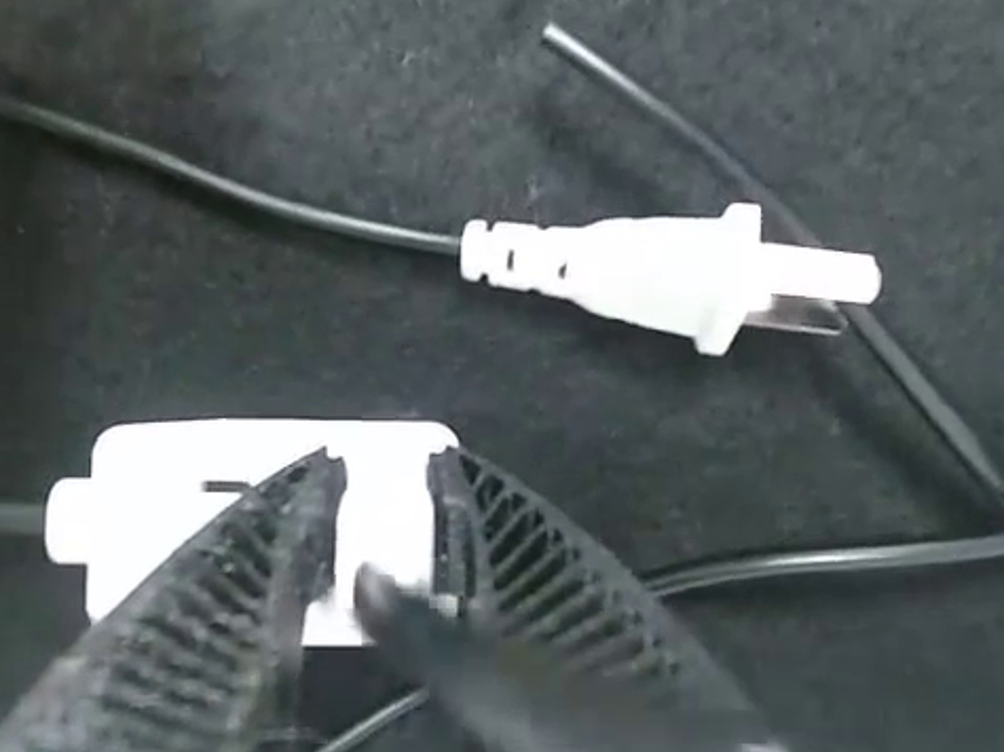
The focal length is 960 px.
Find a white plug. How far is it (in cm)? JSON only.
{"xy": [696, 277], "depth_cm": 12.1}
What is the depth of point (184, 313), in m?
0.141
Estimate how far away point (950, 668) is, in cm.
14.4
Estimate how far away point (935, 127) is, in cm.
13.3
